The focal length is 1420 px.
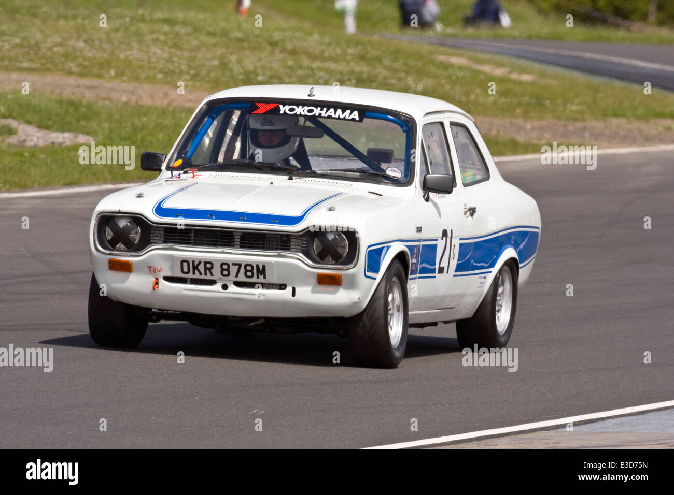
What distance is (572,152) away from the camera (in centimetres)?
2742

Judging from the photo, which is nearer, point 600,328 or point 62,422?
point 62,422

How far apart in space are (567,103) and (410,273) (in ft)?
85.1

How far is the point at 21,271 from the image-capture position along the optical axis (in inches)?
515

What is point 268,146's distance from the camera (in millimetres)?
9766

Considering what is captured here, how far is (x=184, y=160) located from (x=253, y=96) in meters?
0.67

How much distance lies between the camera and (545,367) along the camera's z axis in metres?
9.52

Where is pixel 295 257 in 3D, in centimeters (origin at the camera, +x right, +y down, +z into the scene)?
(-25, 6, 841)

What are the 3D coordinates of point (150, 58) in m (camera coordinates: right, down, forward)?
(-4.43, -4.48, 33.59)

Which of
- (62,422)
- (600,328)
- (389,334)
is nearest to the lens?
(62,422)

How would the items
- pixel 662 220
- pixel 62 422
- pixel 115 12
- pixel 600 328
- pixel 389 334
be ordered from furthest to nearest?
1. pixel 115 12
2. pixel 662 220
3. pixel 600 328
4. pixel 389 334
5. pixel 62 422

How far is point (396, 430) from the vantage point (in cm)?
718

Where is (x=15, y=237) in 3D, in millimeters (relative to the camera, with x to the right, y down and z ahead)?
(-3456, -103, 15242)

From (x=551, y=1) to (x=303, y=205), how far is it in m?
69.2

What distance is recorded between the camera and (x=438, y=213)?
31.2 feet

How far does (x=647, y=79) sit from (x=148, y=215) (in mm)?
32170

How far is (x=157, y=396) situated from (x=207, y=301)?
942mm

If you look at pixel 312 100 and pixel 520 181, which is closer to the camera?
pixel 312 100

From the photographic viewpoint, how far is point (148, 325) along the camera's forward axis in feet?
35.8

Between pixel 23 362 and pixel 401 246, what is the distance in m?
2.45

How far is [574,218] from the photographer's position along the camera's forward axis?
19.5 meters

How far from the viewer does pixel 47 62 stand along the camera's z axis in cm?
3188
